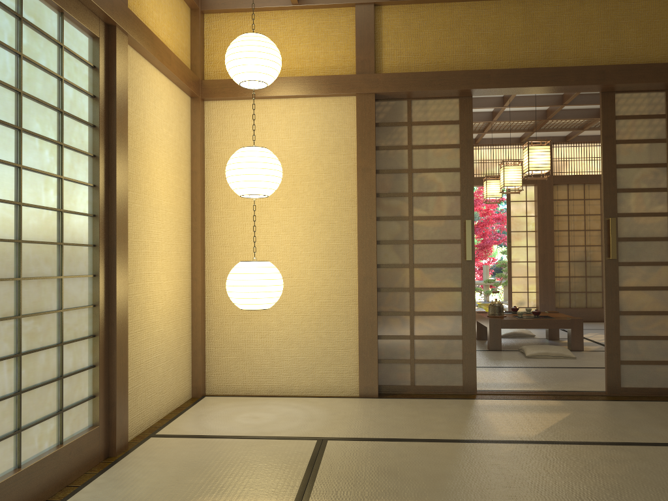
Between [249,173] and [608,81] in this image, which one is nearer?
[249,173]

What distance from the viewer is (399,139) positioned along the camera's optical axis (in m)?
4.41

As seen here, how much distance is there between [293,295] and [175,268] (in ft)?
2.91

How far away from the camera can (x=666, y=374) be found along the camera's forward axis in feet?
13.8

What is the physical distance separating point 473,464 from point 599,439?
86cm

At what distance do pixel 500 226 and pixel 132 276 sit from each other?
10289 mm

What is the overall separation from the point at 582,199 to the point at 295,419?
7377mm

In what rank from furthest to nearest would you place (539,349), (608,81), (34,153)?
(539,349) > (608,81) > (34,153)

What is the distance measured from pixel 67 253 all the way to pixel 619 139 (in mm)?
3790

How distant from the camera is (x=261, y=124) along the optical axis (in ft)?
14.4

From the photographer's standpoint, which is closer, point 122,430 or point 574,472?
point 574,472

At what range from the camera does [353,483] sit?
2.55m

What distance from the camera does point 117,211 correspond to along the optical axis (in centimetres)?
300

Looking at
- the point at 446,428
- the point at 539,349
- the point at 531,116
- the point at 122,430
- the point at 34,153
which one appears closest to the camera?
the point at 34,153

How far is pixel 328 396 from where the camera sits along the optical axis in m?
4.28

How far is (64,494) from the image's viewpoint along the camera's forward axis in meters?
2.48

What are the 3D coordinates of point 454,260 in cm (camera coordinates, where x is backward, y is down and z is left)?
(-436, 8, -91)

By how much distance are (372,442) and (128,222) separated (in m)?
1.81

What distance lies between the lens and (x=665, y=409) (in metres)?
3.77

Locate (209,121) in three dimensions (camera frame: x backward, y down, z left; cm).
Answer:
(-441, -99, 95)

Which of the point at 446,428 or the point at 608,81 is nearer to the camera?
the point at 446,428

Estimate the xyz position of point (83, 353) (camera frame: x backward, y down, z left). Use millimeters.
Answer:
(-2792, 496, 1207)

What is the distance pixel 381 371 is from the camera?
4387mm
